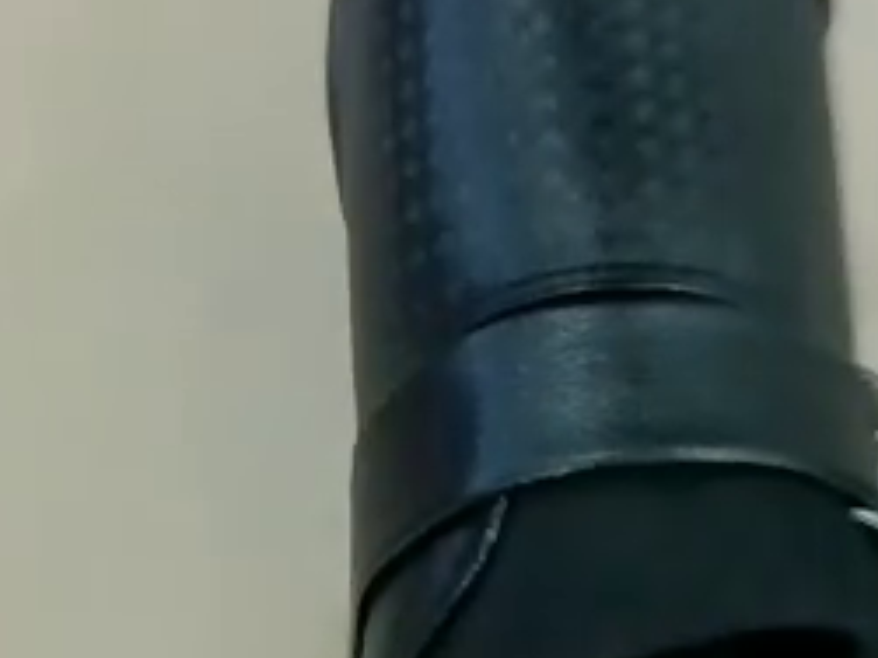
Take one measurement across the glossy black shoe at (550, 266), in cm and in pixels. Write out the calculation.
True span ≈ 6.1 cm
Opposite edges: (351, 275), (841, 254)
Span in pixels = √((841 - 351)² + (275 - 254)²) = 490 px
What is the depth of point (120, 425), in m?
0.312
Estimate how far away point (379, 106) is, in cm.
16.0
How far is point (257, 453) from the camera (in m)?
0.307
